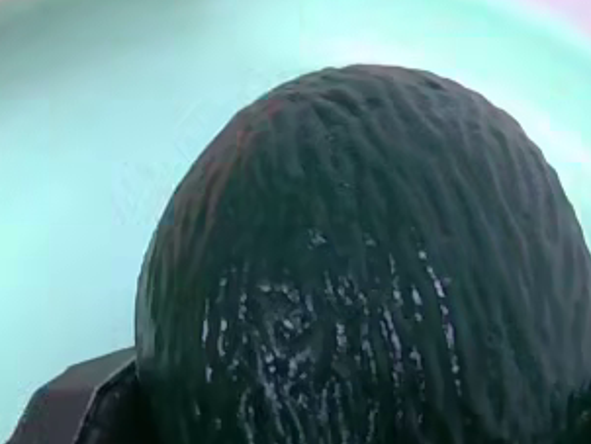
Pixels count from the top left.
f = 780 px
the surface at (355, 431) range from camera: 2.6 inches
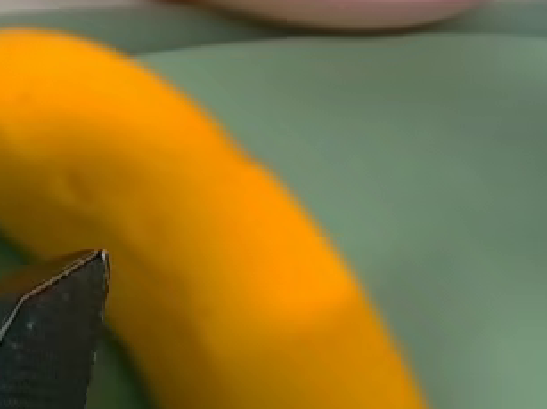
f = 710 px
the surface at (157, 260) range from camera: 4.7 inches
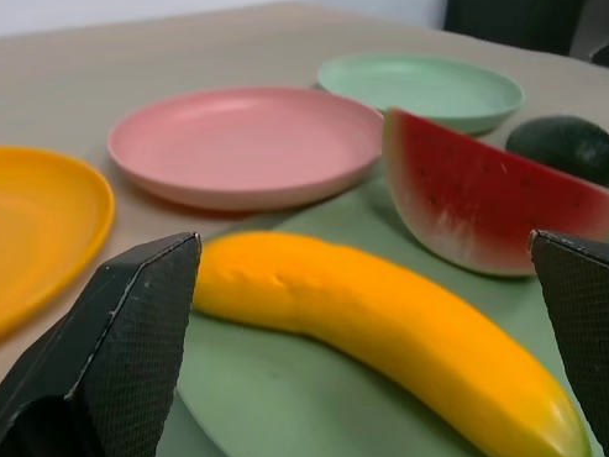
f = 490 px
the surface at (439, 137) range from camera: 10.0 inches
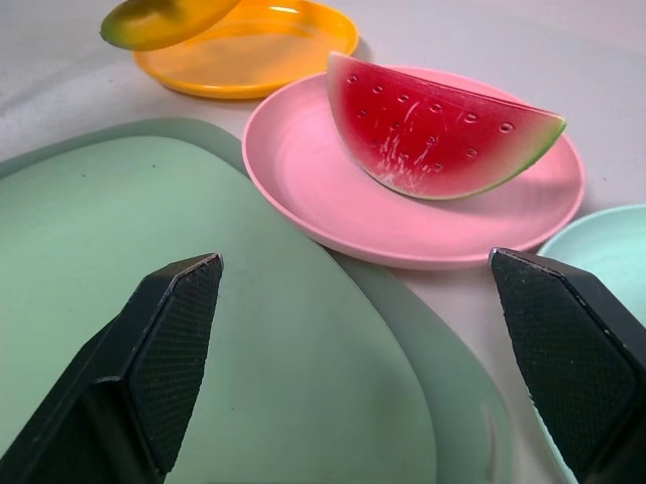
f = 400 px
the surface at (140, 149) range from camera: 10.9 inches
